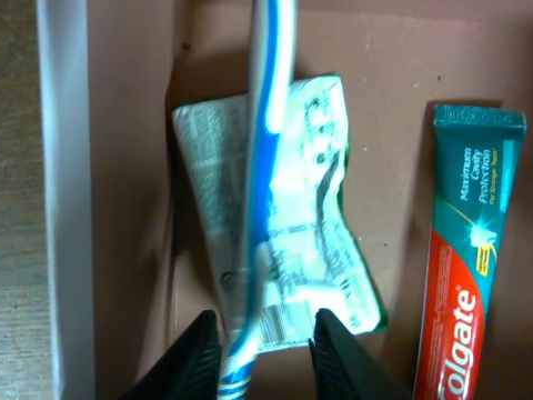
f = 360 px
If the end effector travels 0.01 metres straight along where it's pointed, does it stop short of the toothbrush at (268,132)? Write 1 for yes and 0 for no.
1
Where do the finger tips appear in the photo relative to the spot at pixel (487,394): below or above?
above
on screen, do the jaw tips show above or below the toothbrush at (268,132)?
below
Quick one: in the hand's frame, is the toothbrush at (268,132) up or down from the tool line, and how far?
up by 0.044 metres
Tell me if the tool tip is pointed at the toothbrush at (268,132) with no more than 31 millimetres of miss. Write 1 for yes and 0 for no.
0
